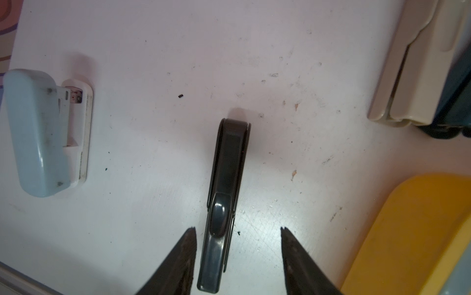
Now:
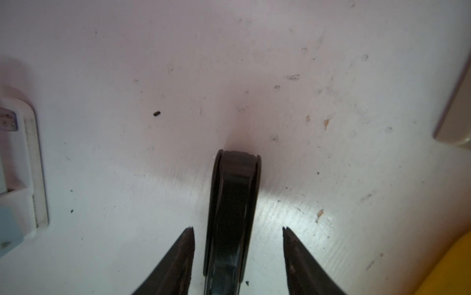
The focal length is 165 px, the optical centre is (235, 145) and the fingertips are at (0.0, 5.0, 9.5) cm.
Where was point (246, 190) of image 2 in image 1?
[239, 141]
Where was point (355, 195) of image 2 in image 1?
[318, 159]
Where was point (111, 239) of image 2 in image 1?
[133, 193]
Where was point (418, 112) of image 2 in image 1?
[356, 101]
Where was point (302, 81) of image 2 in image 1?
[279, 77]
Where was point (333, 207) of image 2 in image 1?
[303, 168]
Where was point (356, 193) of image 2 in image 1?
[319, 157]
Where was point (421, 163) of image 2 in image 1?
[361, 136]
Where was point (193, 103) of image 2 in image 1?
[206, 90]
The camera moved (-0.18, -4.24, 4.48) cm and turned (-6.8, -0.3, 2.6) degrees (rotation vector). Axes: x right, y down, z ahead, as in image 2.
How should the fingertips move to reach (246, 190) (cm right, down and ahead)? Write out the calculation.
In image 1: (239, 141)
Lens distortion: small
With the camera's turn undone = (239, 141) rotated by (6.8, 0.3, -2.6) degrees = (239, 121)
Disparity in y = 121 − 190 = -69 px
Pixels from centre = 121 − 145 = -24 px
Depth = (focal length × move down − pixels from centre × move ahead) ÷ disparity = (165 × (-4.24) − (-24) × 4.48) ÷ (-69) = (-699.6 − (-107.52)) ÷ (-69) = -592.08 ÷ (-69) = 8.6 cm
Right of the camera = (x − centre x) × depth ÷ focal length = (246 − 235) × 8.6 ÷ 165 = 0.6 cm
Down from the camera = (y − centre y) × depth ÷ focal length = (190 − 145) × 8.6 ÷ 165 = 2.3 cm
Offset = (right, down, depth) − fingertips = (0.6, 2.3, 8.6) − (0.0, 5.0, 9.5) = (0.6, -2.7, -0.9) cm
Between the fingers? no
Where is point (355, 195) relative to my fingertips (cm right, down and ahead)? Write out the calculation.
In image 1: (318, 159)
Lens distortion: small
With the camera's turn undone = (318, 159) rotated by (6.8, 0.3, -2.6) degrees = (319, 136)
Disparity in y = 136 − 195 = -59 px
Pixels from centre = 136 − 145 = -9 px
Depth = (focal length × move down − pixels from centre × move ahead) ÷ disparity = (165 × (-4.24) − (-9) × 4.48) ÷ (-59) = (-699.6 − (-40.32)) ÷ (-59) = -659.28 ÷ (-59) = 11.2 cm
Right of the camera ≈ 8.2 cm
Down from the camera ≈ 3.2 cm
Offset = (right, down, depth) − fingertips = (8.2, 3.2, 11.2) − (0.0, 5.0, 9.5) = (8.2, -1.8, 1.7) cm
Between the fingers? no
